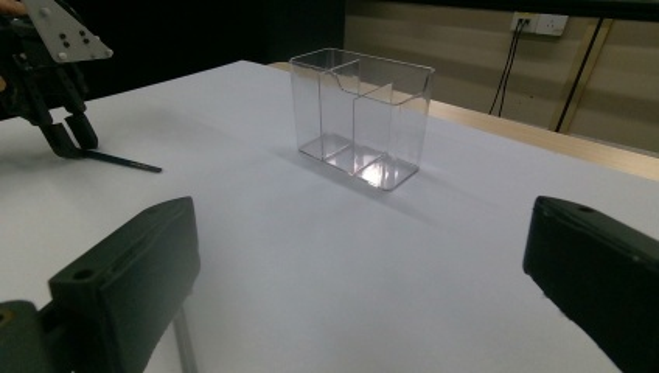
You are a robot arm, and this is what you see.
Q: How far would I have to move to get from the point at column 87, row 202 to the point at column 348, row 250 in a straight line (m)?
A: 0.249
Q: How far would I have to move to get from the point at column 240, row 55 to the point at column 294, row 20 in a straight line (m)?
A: 0.248
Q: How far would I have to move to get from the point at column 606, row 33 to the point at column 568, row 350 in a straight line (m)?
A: 1.344
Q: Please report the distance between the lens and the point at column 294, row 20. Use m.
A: 1.270
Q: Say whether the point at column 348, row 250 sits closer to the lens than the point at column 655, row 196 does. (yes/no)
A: Yes.
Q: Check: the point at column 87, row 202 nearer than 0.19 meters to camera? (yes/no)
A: No.
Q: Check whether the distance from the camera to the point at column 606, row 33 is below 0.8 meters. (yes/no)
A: No.
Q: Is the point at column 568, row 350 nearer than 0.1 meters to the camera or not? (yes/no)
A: No.
